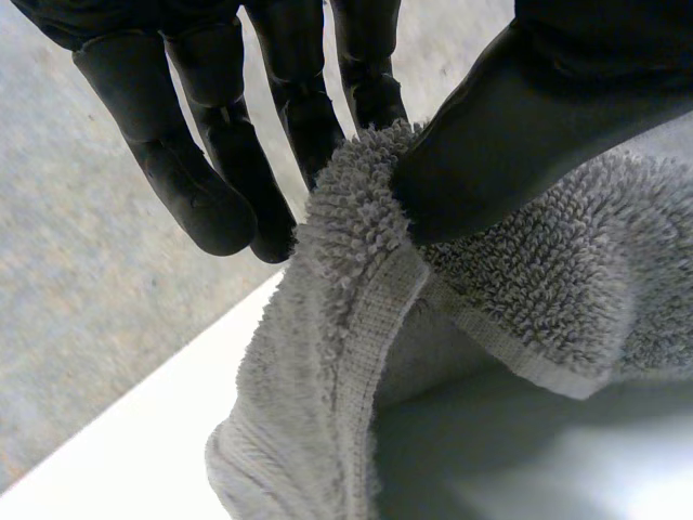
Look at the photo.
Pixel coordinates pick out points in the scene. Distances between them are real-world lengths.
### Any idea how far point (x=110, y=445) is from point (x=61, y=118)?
402 millimeters

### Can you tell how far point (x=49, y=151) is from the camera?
529 millimeters

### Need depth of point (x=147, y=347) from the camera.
594 millimeters

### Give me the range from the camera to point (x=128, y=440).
435 millimeters

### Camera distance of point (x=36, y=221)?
528 millimeters

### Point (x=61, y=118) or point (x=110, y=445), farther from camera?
point (x=61, y=118)

